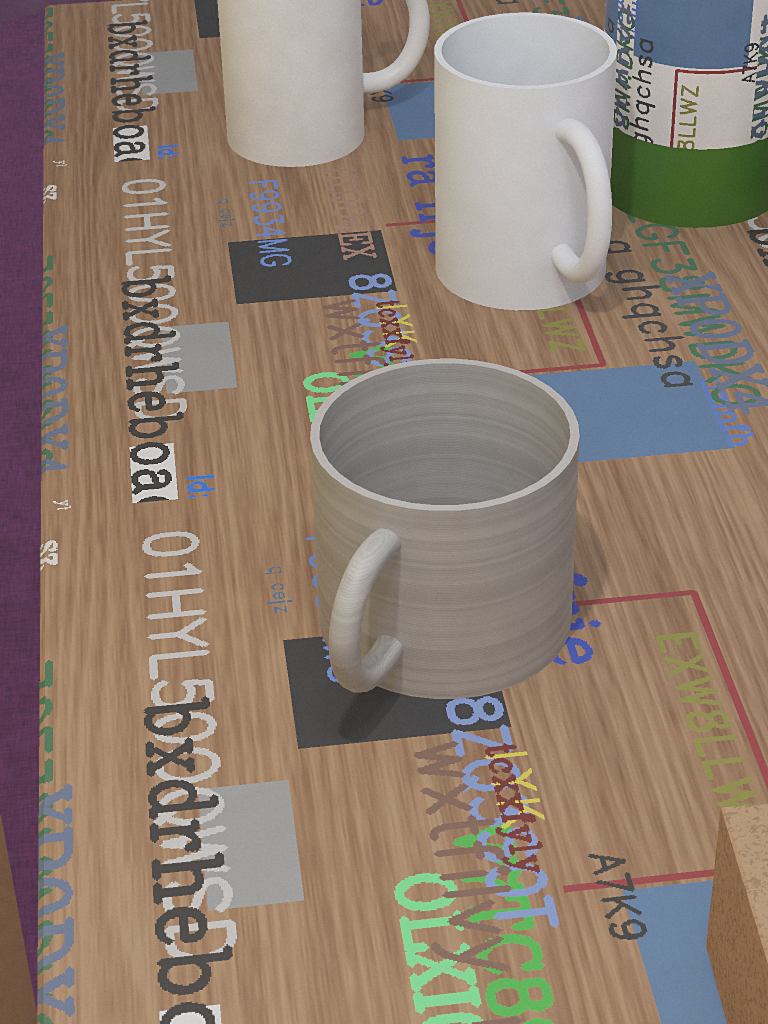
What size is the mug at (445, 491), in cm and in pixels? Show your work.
Real span ≈ 11.8 cm
Endpoints: (445, 359), (445, 698)
Span in the image = 698 - 359 = 339 px
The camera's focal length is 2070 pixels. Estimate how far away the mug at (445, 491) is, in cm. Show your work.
Distance from the camera = focal length * real span / span in the image = 2070 * 11.8 / 339 = 72.1 cm
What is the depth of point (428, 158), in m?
1.018
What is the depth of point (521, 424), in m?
0.724
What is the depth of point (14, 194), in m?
2.956
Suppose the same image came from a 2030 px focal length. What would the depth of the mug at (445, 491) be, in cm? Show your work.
Distance from the camera = focal length * real span / span in the image = 2030 * 11.8 / 339 = 70.7 cm
